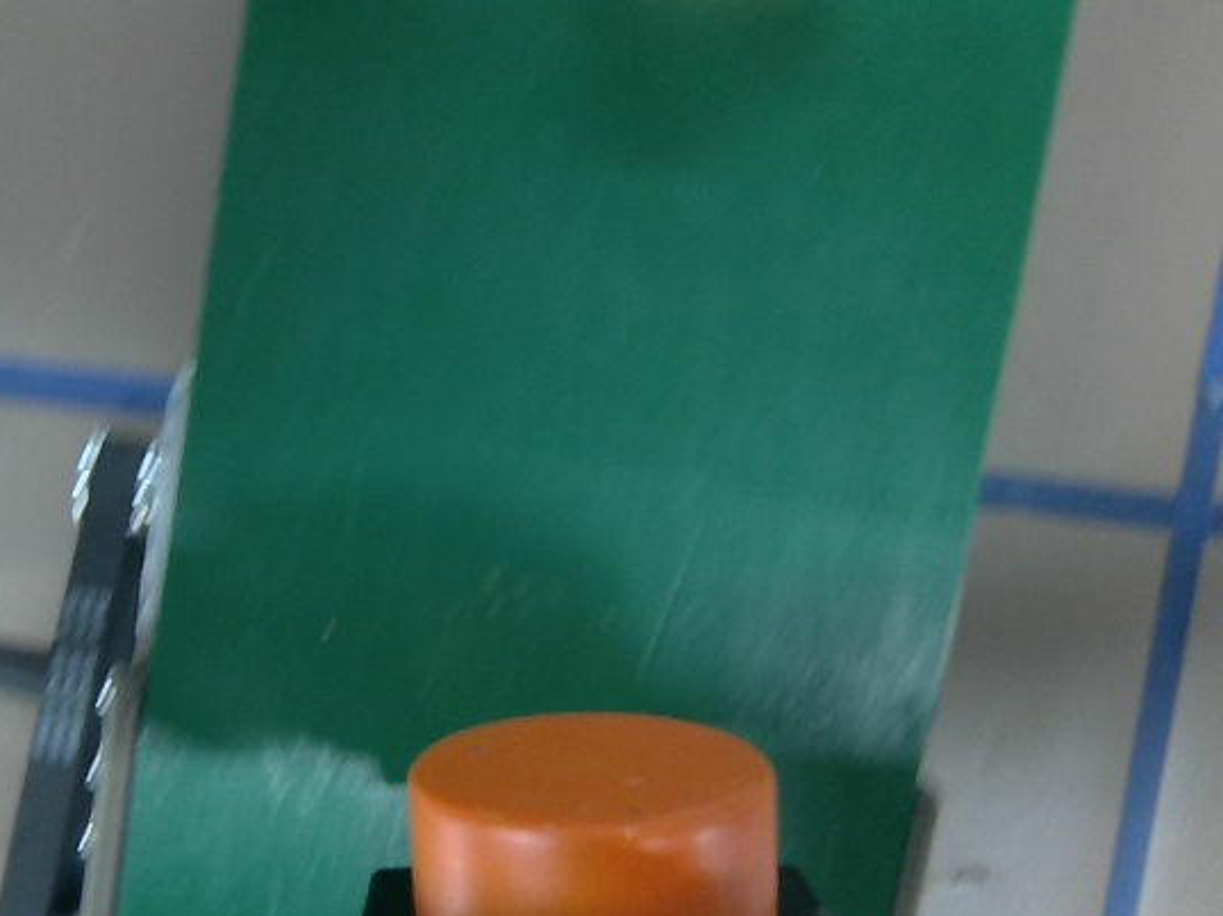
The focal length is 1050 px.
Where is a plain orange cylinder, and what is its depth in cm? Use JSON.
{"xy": [598, 846], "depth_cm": 11.8}
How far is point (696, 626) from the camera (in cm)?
19.8
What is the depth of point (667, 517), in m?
0.20
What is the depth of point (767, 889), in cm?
13.1
